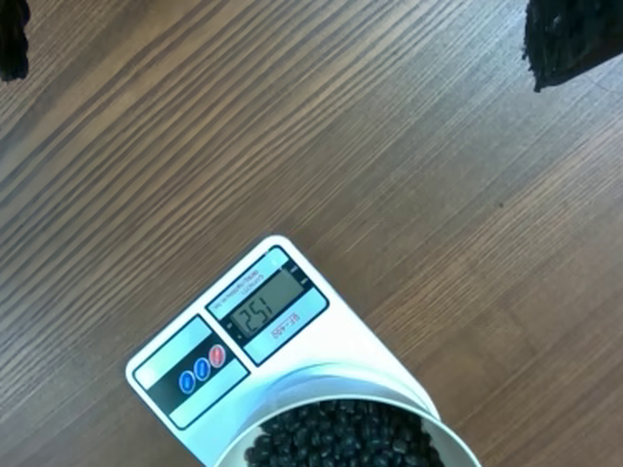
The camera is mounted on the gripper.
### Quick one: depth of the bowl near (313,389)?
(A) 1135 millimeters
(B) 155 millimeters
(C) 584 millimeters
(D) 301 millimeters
(D)

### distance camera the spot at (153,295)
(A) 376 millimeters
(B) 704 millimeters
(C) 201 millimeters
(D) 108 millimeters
(A)

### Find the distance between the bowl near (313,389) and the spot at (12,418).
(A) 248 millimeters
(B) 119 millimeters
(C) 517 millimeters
(A)

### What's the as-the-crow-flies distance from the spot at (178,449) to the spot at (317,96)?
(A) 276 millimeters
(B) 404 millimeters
(A)

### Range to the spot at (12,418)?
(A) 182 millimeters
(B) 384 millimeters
(B)

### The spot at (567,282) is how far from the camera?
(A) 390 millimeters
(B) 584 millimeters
(A)

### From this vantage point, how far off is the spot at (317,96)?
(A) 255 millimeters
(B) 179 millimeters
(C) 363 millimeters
(C)

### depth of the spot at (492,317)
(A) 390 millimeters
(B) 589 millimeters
(A)

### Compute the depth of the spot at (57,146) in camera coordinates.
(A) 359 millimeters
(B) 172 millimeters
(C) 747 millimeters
(A)

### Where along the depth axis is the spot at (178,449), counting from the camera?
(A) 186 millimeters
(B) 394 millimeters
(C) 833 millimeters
(B)

